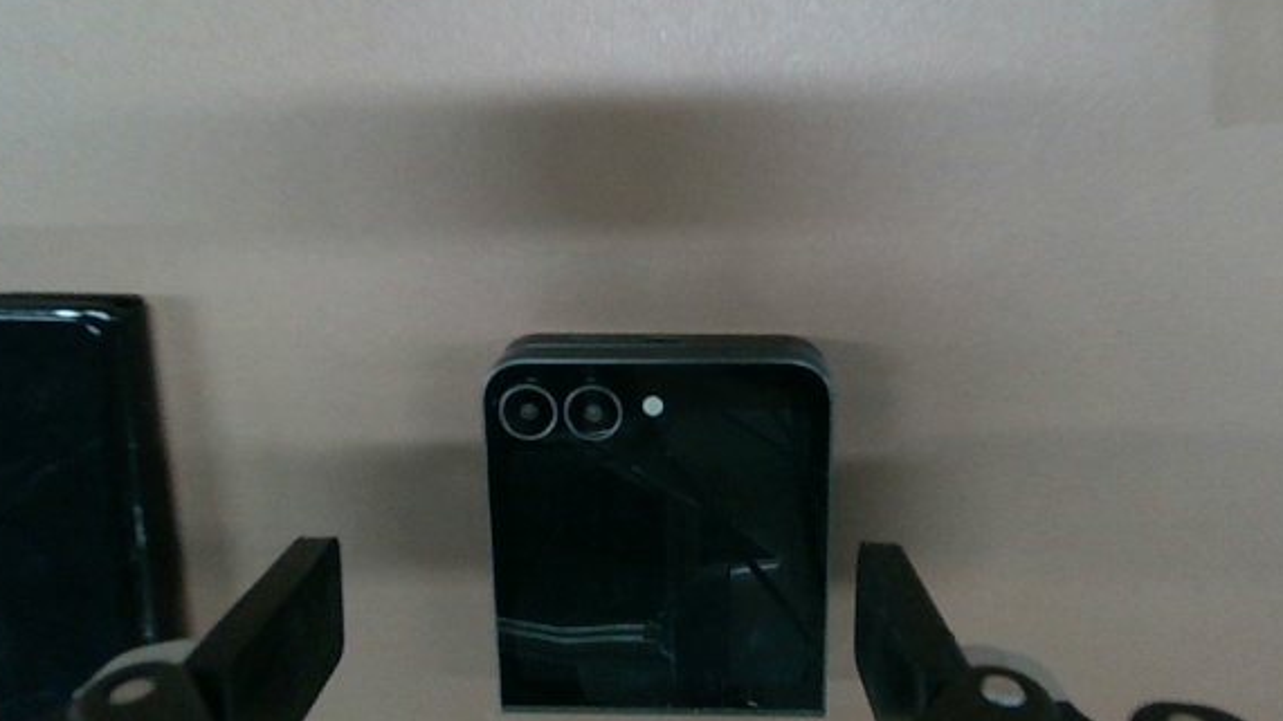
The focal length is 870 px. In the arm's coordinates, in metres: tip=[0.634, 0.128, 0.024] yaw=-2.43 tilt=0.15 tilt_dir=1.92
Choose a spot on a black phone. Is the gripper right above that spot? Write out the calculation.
Black phone: at (657, 522)
Spot straight below the gripper: (608, 528)
Offset right in the picture: about 0.011 m
Offset up in the picture: about 0.001 m
Picture right, in the arm's axes = (cos(yaw), sin(yaw)) = (cos(-2.43), sin(-2.43)) = (-0.757, -0.653)
Picture up, in the arm's axes = (-sin(yaw), cos(yaw)) = (0.653, -0.757)
Move = offset right * picture right + offset up * picture up = 0.011 * (-0.757, -0.653) + 0.001 * (0.653, -0.757) = (-0.008, -0.008) m
New position = tip + move = (0.634, 0.128) + (-0.008, -0.008) = (0.626, 0.120) m
Length of the move = sqrt((-0.008)^2 + (-0.008)^2) = 0.011 m
Lined up (within 0.02 m)? 0.011 < 0.02, so yes
